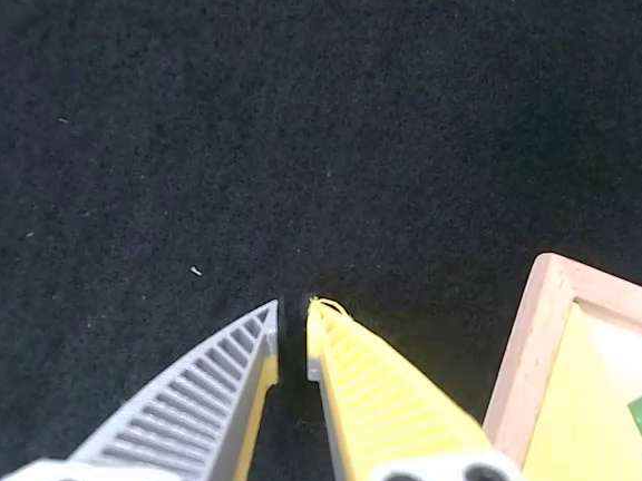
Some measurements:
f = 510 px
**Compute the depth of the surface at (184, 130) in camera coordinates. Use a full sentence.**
In camera coordinates, the surface at (184, 130) has a depth of 142 mm.

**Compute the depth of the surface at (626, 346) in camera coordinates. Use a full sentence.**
In camera coordinates, the surface at (626, 346) has a depth of 143 mm.

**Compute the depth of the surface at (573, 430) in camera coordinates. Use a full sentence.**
In camera coordinates, the surface at (573, 430) has a depth of 139 mm.

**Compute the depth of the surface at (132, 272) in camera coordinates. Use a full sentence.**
In camera coordinates, the surface at (132, 272) has a depth of 137 mm.

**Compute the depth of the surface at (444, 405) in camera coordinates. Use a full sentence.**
In camera coordinates, the surface at (444, 405) has a depth of 95 mm.

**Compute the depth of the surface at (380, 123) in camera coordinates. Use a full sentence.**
In camera coordinates, the surface at (380, 123) has a depth of 149 mm.

